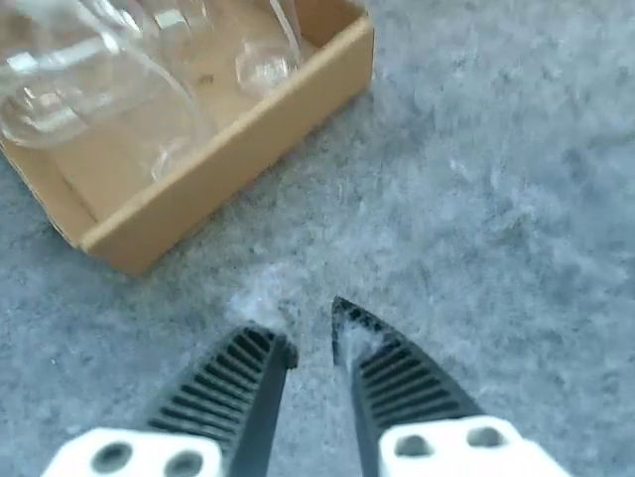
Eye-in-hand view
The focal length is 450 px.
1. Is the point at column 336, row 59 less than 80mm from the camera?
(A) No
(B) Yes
A
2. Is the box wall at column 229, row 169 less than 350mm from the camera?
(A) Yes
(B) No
A
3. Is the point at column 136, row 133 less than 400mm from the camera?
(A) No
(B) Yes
B
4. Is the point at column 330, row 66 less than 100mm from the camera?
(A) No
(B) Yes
A
